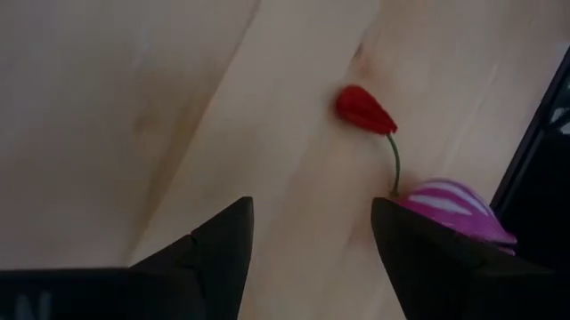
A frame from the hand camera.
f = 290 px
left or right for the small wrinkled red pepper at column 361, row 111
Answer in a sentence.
Horizontally, the small wrinkled red pepper at column 361, row 111 is offset from the gripper to the right.

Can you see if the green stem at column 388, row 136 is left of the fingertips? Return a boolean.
False

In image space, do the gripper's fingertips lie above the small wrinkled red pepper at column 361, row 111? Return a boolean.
False.

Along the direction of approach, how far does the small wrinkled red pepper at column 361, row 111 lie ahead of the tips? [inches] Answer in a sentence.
Ignoring sideways offset, the small wrinkled red pepper at column 361, row 111 is ahead of the fingertips along the approach axis by 1.4 inches.

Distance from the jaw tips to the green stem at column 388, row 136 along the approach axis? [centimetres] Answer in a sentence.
The green stem at column 388, row 136 lies ahead of the gripper tips, along the gripper axis, by 5.2 centimetres.

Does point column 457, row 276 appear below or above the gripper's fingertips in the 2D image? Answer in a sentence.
In the 2D image, point column 457, row 276 is below the gripper's fingertips.

